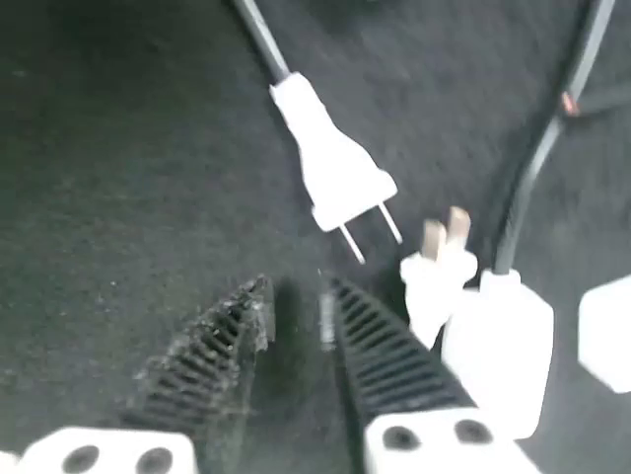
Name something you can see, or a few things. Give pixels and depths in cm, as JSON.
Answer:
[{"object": "copper-prong plug", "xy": [439, 272], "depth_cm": 13.6}, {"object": "two-prong plug", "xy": [335, 178], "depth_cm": 12.2}]

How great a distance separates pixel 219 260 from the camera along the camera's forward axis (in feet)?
0.44

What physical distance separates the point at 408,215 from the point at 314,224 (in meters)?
0.03

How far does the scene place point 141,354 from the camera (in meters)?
0.14

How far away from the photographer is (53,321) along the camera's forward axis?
132mm

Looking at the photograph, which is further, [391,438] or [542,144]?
[542,144]

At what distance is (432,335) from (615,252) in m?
0.07

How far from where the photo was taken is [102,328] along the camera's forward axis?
5.30 inches

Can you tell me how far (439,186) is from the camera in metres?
0.14

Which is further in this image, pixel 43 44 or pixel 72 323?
pixel 72 323

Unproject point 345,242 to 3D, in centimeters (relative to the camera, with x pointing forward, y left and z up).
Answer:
(13.8, -1.1, -0.4)

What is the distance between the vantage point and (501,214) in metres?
0.14

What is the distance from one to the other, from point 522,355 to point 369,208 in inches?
2.69

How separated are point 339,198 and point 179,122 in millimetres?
47

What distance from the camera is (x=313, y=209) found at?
133mm

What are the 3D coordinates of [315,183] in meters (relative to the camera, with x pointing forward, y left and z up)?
(0.123, -0.002, 0.013)

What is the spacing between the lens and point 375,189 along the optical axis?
12.5 cm
